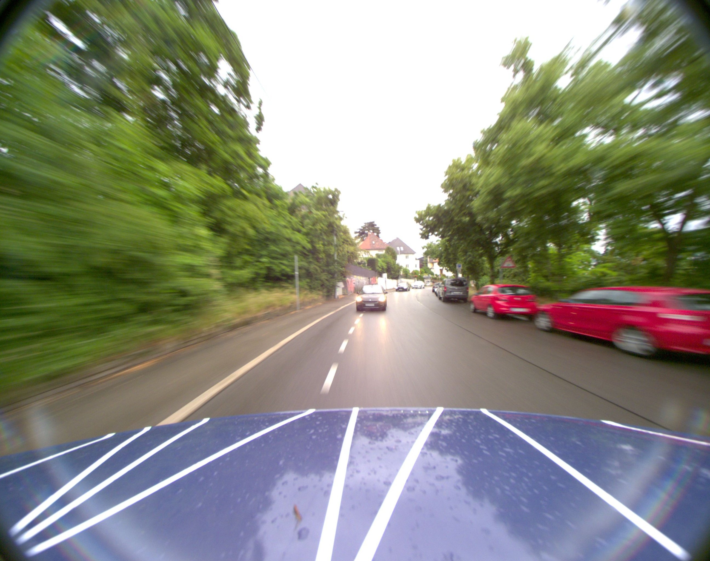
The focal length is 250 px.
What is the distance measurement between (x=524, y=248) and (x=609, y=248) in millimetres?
4017

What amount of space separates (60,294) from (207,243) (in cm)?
533

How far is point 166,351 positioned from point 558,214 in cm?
1364

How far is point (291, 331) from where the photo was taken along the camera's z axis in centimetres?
843

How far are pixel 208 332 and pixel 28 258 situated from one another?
3720 millimetres

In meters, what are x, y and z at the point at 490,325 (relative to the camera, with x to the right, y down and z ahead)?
(5.33, 1.68, 9.90)

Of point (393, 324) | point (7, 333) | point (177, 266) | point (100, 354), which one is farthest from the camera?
point (393, 324)

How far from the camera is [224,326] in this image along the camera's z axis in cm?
760

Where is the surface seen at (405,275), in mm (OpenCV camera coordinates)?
(12164, -1826, 61630)

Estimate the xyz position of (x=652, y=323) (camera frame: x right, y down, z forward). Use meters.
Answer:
(5.65, 0.76, 4.77)

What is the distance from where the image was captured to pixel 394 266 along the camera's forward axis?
51.2 metres

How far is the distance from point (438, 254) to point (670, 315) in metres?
35.7

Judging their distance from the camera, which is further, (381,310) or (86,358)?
(381,310)

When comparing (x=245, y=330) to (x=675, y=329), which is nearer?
(x=675, y=329)

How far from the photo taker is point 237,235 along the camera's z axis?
32.6 feet

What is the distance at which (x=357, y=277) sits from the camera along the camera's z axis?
3282 centimetres

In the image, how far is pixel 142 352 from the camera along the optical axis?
470cm

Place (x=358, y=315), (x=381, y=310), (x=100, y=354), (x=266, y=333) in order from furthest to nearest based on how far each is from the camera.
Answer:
1. (x=381, y=310)
2. (x=358, y=315)
3. (x=266, y=333)
4. (x=100, y=354)

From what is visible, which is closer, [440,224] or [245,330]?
[245,330]

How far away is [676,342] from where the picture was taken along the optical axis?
4.41 metres

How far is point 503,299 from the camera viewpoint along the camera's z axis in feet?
32.7

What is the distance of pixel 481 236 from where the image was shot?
16.6 metres

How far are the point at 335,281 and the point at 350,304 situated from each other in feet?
9.06
